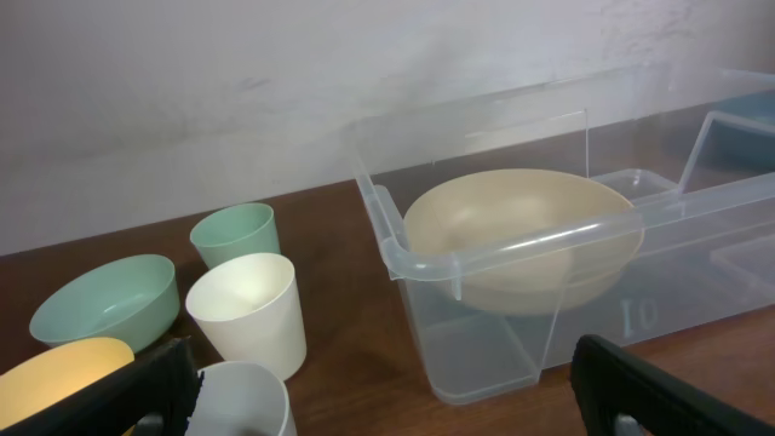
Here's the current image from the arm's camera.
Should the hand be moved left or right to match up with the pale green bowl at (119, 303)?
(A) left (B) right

A

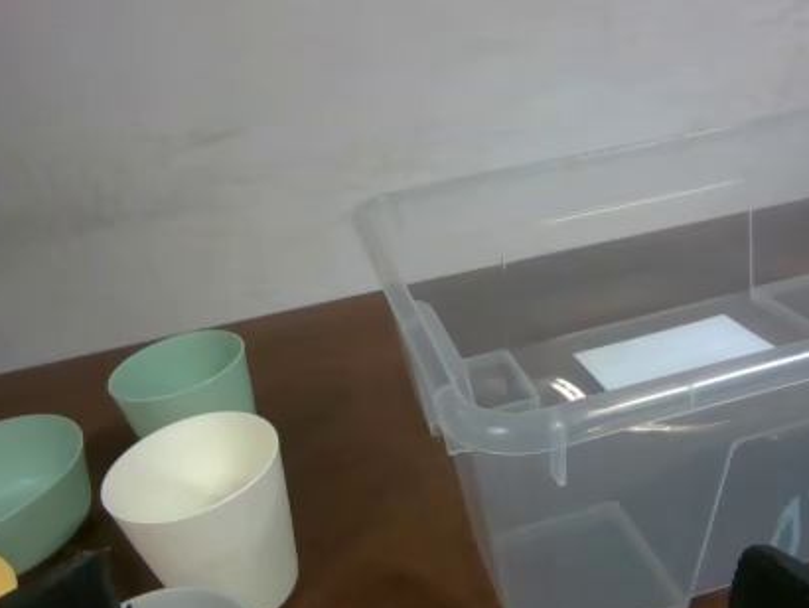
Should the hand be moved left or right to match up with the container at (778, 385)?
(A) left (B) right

B

